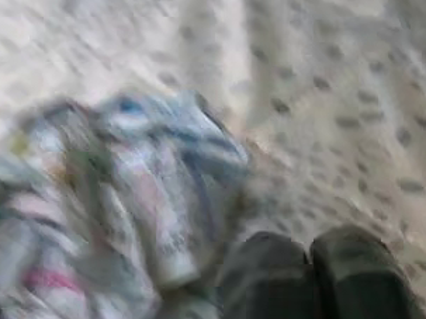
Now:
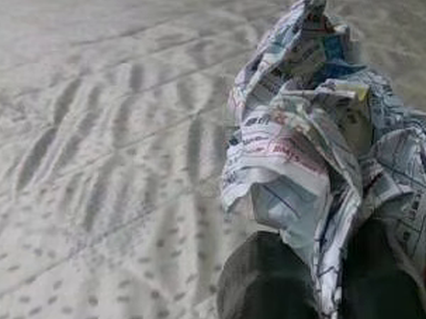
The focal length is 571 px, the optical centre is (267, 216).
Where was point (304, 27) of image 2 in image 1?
moved
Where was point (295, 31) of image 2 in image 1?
moved
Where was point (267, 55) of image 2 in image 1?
moved
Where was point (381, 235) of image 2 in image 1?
on the gripper
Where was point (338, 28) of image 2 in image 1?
moved
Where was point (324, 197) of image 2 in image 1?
moved
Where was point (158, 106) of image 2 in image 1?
out of view
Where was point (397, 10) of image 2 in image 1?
out of view
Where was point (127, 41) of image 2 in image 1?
out of view
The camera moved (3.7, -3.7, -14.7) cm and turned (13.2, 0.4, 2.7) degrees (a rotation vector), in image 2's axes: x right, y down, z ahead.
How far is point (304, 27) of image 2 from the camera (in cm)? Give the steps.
In image 1: it moved, so can't triangulate
Depth by eye ≈ 10.6 cm
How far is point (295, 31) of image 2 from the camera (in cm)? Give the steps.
In image 1: it moved, so can't triangulate
Depth by eye ≈ 10.6 cm
